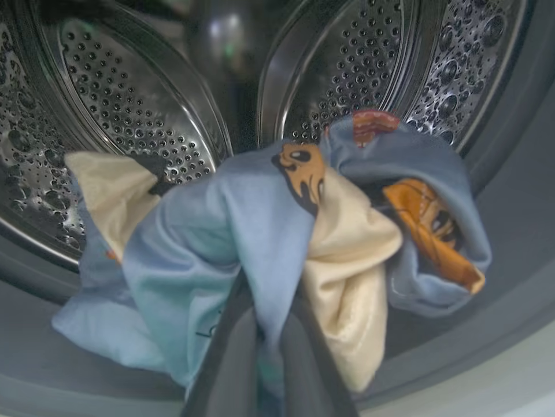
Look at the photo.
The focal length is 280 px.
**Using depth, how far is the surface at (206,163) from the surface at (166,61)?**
Straight line: 14.8cm.

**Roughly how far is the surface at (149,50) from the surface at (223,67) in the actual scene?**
About 10.0cm apart.

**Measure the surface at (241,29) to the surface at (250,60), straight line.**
Looks like 3.6cm.

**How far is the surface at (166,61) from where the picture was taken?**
The depth is 38.2cm.

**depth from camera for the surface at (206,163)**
It's about 44.5cm away.

